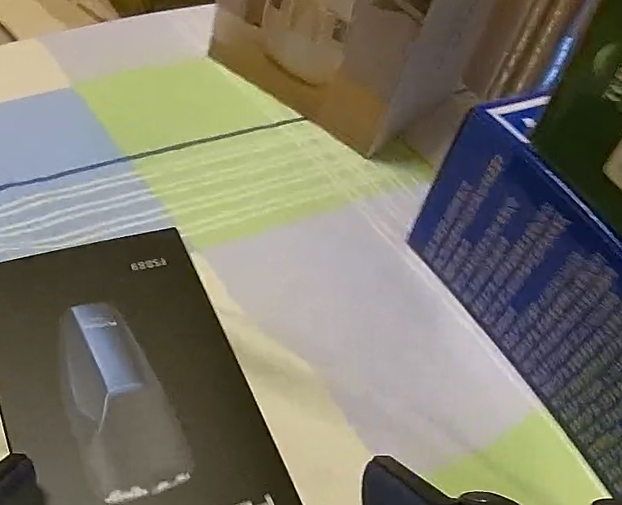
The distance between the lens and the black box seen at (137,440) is 6 inches.
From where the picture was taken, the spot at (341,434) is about 9 inches away.
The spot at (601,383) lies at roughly 10 inches from the camera.
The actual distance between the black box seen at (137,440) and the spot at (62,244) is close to 5 inches.
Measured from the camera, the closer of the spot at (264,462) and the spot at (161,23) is the spot at (264,462).
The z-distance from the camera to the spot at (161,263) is 8 inches.
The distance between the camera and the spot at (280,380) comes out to 10 inches.
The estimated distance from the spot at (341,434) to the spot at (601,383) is 5 inches.
